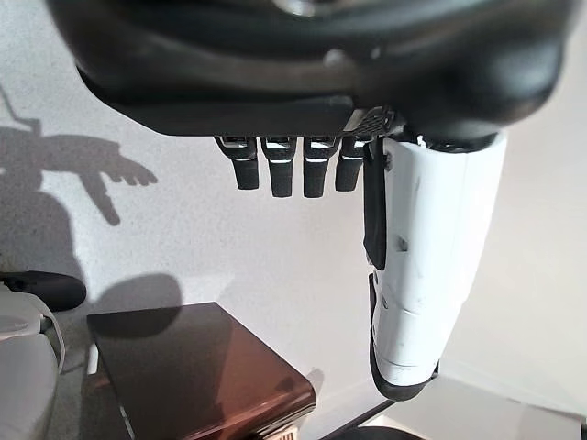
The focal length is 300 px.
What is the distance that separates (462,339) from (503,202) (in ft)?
2.652

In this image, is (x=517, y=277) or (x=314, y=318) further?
(x=517, y=277)

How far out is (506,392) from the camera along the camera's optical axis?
152.3 cm

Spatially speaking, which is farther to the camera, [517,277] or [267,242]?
[517,277]

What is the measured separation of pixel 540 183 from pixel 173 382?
5.229 ft

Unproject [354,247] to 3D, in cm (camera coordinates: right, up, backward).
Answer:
(20.8, -12.4, -112.1)

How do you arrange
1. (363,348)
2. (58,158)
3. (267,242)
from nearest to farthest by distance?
(58,158)
(267,242)
(363,348)

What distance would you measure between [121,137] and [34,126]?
0.129 m

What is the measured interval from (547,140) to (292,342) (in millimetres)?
1376

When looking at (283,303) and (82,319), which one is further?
(283,303)

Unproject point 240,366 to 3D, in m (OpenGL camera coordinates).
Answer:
(-0.100, -0.254, -0.488)

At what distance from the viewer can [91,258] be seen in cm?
54.3

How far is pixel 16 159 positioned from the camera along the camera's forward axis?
469 millimetres

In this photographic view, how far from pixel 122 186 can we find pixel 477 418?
1.725m

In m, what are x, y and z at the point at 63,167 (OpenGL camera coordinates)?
(-0.417, 0.084, -0.512)

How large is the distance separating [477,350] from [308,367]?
1.166 meters

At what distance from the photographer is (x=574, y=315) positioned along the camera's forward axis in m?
1.289

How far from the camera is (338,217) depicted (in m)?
1.039

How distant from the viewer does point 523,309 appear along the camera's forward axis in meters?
1.425

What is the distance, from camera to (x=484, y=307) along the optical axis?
1.547m

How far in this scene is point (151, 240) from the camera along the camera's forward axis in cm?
62.0

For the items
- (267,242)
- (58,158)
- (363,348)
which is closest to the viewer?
(58,158)

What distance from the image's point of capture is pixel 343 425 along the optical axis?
111.7 centimetres
